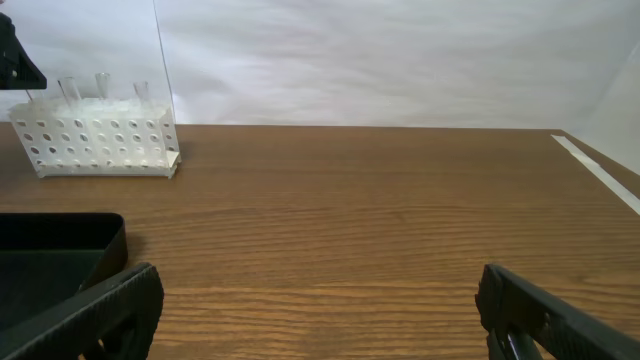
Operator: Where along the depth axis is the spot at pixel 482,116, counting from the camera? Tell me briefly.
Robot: The spot at pixel 482,116 sits about 64.7 cm away.
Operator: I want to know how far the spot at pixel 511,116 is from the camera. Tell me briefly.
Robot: About 65.2 cm from the camera.
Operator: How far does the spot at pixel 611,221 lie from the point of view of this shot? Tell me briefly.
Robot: Maybe 41.8 cm.
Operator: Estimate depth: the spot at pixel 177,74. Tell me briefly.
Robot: It's roughly 56.1 cm from the lens.
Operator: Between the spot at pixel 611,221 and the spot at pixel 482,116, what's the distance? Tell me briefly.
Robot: 29.8 cm
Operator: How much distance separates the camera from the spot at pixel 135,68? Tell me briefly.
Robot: 55.1 cm or so.
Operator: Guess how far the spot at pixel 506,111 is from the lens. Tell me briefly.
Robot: Estimated at 64.4 cm.
